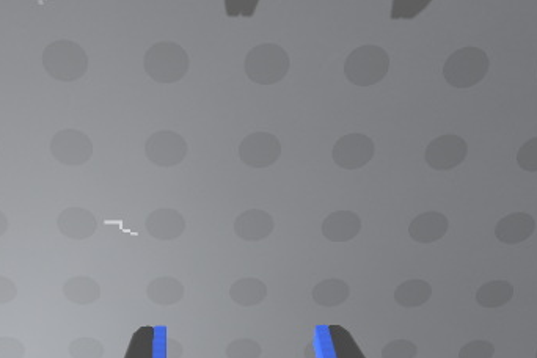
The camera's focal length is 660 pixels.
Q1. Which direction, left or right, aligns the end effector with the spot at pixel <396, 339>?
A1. I'm going with right.

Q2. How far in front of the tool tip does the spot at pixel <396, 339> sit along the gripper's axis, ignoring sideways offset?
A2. 4 cm more.

